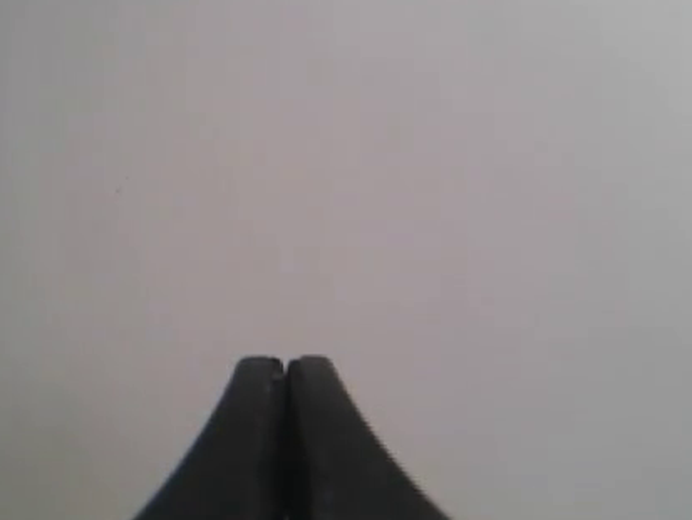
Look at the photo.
From the camera's viewpoint, the farther of the spot at pixel (268, 128) and the spot at pixel (307, 411) is the spot at pixel (268, 128).
In this image, the depth of the spot at pixel (332, 207) is roughly 37 cm.
Of the spot at pixel (39, 41) and the spot at pixel (294, 483), the lower depth value goes to the spot at pixel (294, 483).
From the look of it, the spot at pixel (86, 47) is 36 cm from the camera.
distance from the spot at pixel (86, 47) to the spot at pixel (268, 128) is roughly 9 cm
A string stretched from the spot at pixel (294, 483) to the spot at pixel (332, 207) would measure 28 cm.
The z-distance from the camera to the spot at pixel (575, 108) is 38 cm.
